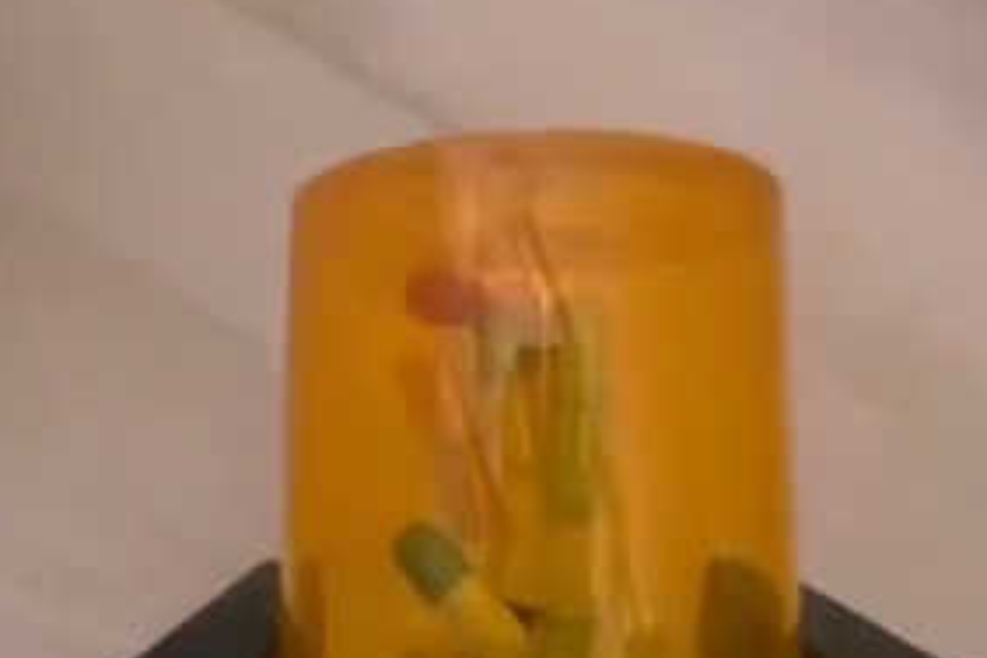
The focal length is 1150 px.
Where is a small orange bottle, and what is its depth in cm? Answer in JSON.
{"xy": [537, 582], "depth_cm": 7.7}
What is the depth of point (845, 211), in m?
0.20
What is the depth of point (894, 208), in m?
0.20
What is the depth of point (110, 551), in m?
0.19
